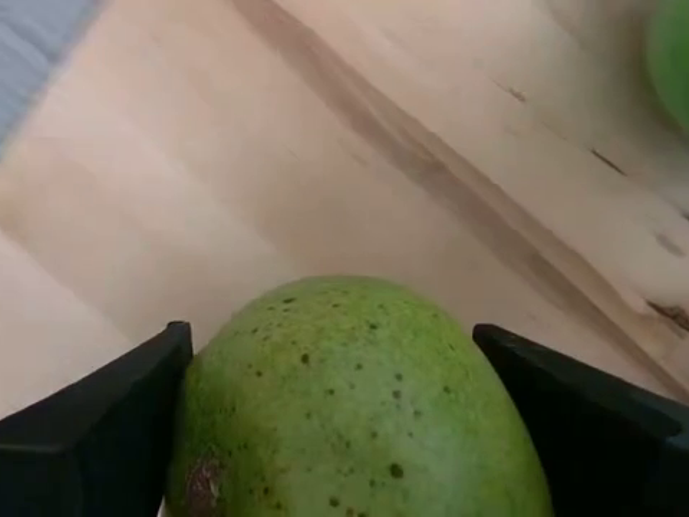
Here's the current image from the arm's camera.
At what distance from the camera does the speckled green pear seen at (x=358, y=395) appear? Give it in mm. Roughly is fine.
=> 67 mm, roughly.
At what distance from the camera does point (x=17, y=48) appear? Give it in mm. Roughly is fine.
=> 113 mm, roughly.
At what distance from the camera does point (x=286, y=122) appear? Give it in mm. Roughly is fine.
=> 122 mm, roughly.
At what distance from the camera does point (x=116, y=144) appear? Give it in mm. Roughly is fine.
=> 118 mm, roughly.
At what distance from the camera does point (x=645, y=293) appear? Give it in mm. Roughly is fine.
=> 136 mm, roughly.
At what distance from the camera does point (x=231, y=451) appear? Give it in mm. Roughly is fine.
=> 67 mm, roughly.
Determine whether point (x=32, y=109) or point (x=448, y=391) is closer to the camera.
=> Point (x=448, y=391), I think.
